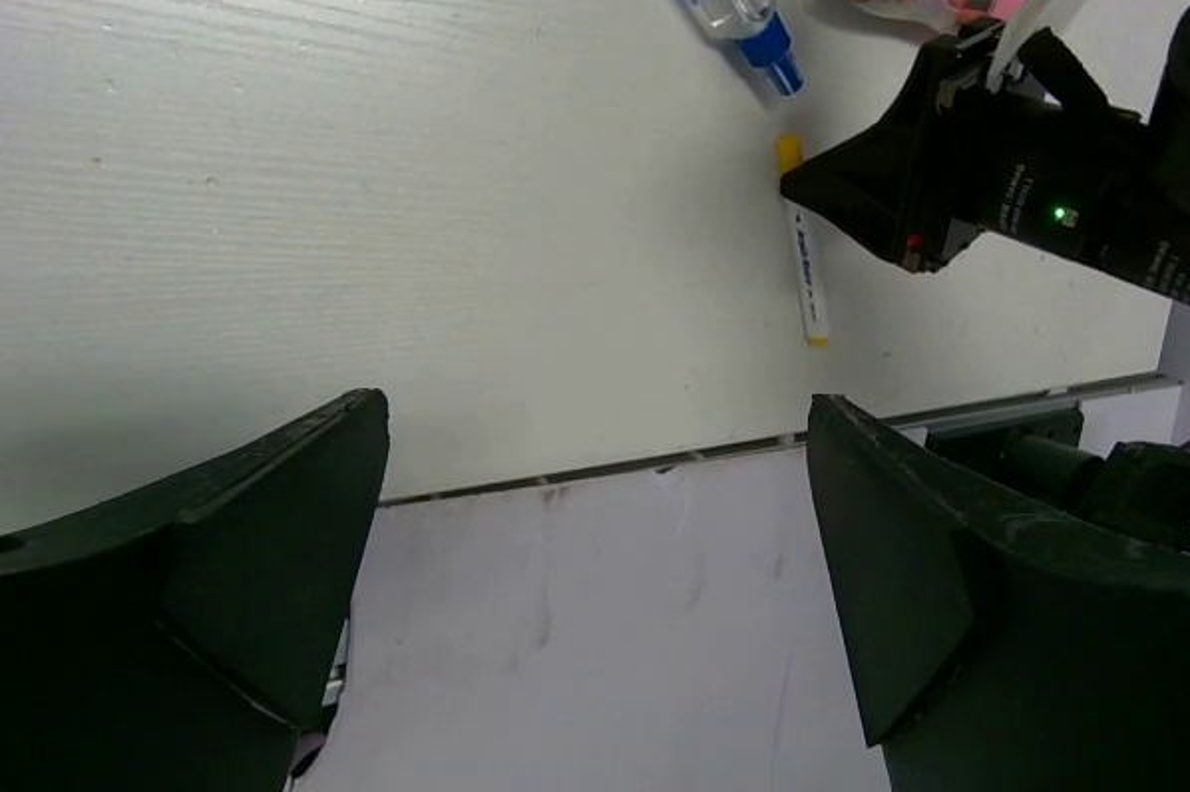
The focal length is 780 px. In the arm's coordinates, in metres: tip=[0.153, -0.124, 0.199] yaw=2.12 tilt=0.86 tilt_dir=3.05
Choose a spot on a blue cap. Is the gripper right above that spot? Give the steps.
Blue cap: at (767, 50)
Spot straight below the gripper: (331, 271)
Gap right in the picture ≈ 0.198 m
Gap up in the picture ≈ 0.091 m
Picture right, in the arm's axes = (cos(yaw), sin(yaw)) = (cos(2.12), sin(2.12)) = (-0.522, 0.853)
Picture up, in the arm's axes = (-sin(yaw), cos(yaw)) = (-0.853, -0.522)
Move = gap right * picture right + gap up * picture up = 0.198 * (-0.522, 0.853) + 0.091 * (-0.853, -0.522) = (-0.181, 0.121) m
Target = tip + move = (0.153, -0.124) + (-0.181, 0.121) = (-0.028, -0.003) m
Length of the move = sqrt((-0.181)^2 + 0.121^2) = 0.218 m
Lined up (within 0.02 m)? 0.218 >= 0.02, so no
